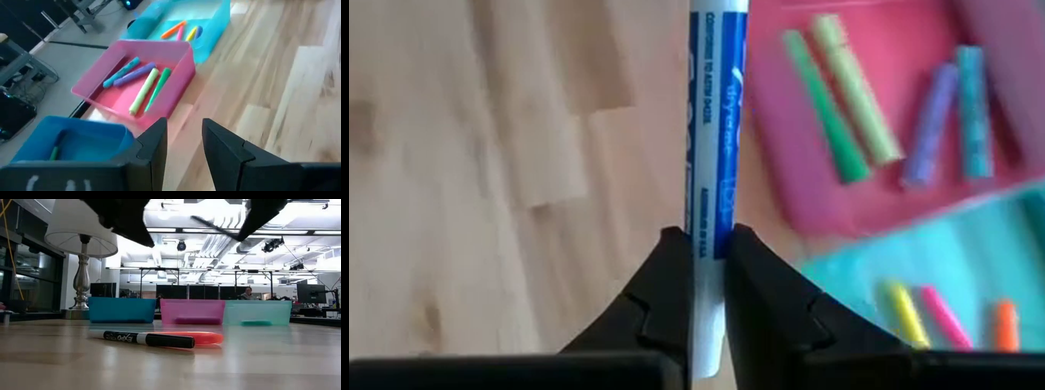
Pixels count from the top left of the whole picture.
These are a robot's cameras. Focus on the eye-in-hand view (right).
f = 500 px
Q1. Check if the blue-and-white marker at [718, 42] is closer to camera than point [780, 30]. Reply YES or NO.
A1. YES

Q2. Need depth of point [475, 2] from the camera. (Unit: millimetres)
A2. 267 mm

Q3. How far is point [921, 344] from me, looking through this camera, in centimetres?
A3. 35.1 cm

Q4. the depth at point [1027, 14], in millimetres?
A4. 401 mm

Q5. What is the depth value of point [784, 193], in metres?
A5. 0.318 m

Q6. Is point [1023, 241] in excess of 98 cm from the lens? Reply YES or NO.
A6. NO

